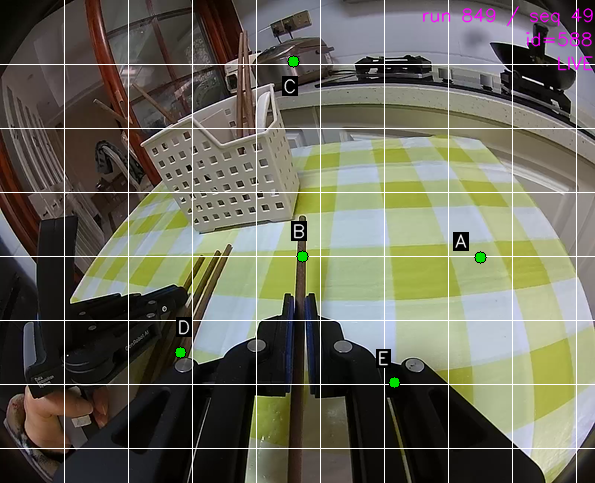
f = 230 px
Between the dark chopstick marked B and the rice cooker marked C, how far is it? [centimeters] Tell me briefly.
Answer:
Approximately 84.0 cm.
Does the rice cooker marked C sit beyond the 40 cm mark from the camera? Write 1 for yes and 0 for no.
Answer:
1
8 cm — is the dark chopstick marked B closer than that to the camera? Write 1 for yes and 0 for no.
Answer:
0
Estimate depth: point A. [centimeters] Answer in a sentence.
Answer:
I'd estimate 15.9 cm.
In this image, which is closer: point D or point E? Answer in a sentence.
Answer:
The nearer one is point E.
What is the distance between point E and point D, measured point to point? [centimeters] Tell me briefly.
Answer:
About 17.8 cm apart.
